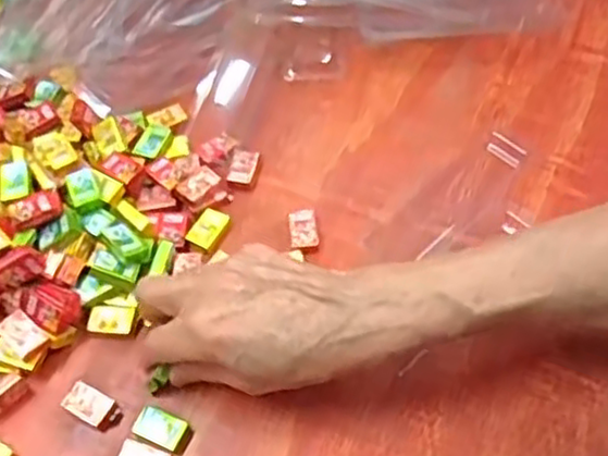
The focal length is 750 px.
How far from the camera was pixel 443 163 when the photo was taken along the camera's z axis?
483 millimetres

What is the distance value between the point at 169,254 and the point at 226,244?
0.036m

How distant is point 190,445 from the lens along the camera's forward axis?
1.286 feet

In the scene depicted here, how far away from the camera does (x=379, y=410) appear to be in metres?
0.397

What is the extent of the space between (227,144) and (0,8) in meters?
0.234

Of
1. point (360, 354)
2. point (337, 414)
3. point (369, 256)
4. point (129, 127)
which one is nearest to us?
point (360, 354)

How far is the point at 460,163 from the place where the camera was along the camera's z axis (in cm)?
48.4

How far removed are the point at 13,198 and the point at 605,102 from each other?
1.267 ft

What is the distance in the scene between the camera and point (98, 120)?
19.32 inches

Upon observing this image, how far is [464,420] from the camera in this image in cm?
39.0

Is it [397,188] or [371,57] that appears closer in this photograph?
[397,188]

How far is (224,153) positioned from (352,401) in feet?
0.598

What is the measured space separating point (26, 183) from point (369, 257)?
206mm

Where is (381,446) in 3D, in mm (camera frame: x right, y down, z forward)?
(40, 112, 387)

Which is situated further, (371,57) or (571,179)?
(371,57)

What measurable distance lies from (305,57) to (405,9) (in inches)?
3.01

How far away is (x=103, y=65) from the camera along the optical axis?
526 mm

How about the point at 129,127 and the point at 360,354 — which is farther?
the point at 129,127

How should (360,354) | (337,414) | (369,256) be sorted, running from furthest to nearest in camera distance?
(369,256) > (337,414) > (360,354)

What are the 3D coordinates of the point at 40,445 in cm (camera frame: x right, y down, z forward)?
(-13.8, 11.4, 39.3)

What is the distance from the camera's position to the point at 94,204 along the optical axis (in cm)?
44.7

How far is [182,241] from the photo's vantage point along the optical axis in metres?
0.453

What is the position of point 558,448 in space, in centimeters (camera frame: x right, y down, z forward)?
(12.9, 11.2, 38.1)
